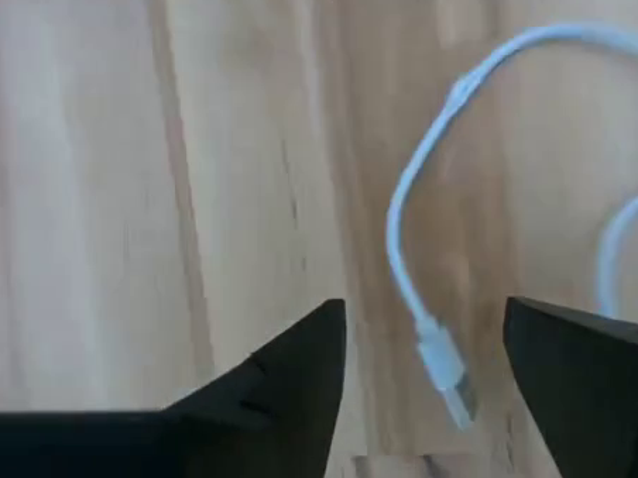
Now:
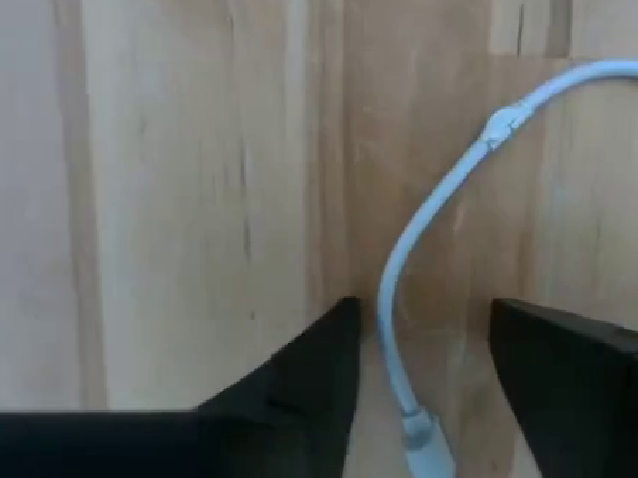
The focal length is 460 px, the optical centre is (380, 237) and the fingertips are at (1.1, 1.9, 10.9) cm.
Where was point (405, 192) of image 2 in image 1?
[400, 156]
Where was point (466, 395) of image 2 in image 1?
[477, 312]
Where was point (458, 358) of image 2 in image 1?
[464, 280]
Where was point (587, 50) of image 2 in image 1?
[514, 26]
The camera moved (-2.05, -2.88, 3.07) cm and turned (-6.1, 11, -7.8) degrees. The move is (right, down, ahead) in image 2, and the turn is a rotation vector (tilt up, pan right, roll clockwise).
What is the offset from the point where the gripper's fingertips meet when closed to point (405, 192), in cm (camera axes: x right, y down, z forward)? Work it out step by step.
In image 1: (400, 156)
Lens distortion: small
With the camera's turn undone = (400, 156) rotated by (6.1, -11, 7.8) degrees = (325, 101)
Disparity in y = 101 - 192 = -91 px
Pixels from centre = 101 - 237 = -136 px
Depth = (focal length · move down - pixels from centre · move ahead) / disparity = (460 · (-2.88) - (-136) · 3.07) / (-91) = (-1324.8 - (-417.52)) / (-91) = -907.28 / (-91) = 10.0 cm
Right of the camera = (x - centre x) · depth / focal length = (405 - 380) · 10.0 / 460 = 0.5 cm
Down from the camera = (y - centre y) · depth / focal length = (192 - 237) · 10.0 / 460 = -1.0 cm
From the fingertips = (right, down, depth) - fingertips = (0.5, -1.0, 10.0) - (1.1, 1.9, 10.9) = (-0.6, -2.9, -0.9) cm
Between the fingers? no
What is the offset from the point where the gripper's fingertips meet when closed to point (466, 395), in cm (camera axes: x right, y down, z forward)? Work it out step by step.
In image 1: (477, 312)
Lens distortion: small
With the camera's turn undone = (477, 312) rotated by (6.1, -11, 7.8) degrees = (379, 268)
Disparity in y = 268 - 395 = -127 px
Pixels from centre = 268 - 237 = 31 px
Depth = (focal length · move down - pixels from centre · move ahead) / disparity = (460 · (-2.88) - 31 · 3.07) / (-127) = (-1324.8 - 95.17) / (-127) = -1419.97 / (-127) = 11.2 cm
Right of the camera = (x - centre x) · depth / focal length = (466 - 380) · 11.2 / 460 = 2.1 cm
Down from the camera = (y - centre y) · depth / focal length = (395 - 237) · 11.2 / 460 = 3.8 cm
From the fingertips = (right, down, depth) - fingertips = (2.1, 3.8, 11.2) - (1.1, 1.9, 10.9) = (1.0, 1.9, 0.3) cm
Between the fingers? no
